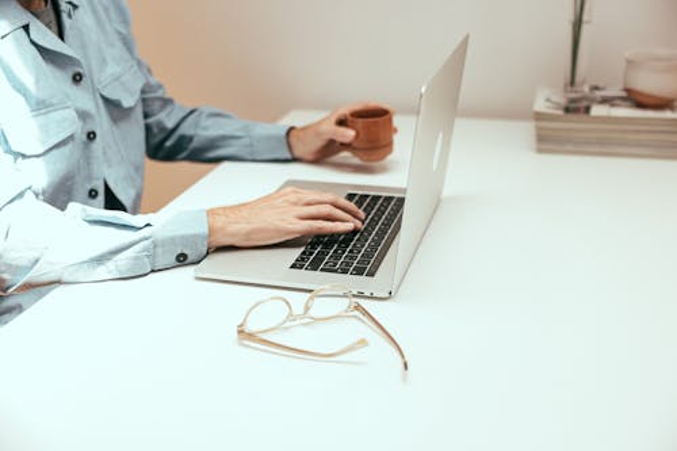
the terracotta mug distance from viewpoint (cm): 180
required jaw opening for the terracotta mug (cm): 7
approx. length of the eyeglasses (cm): 16
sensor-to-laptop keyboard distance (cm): 155
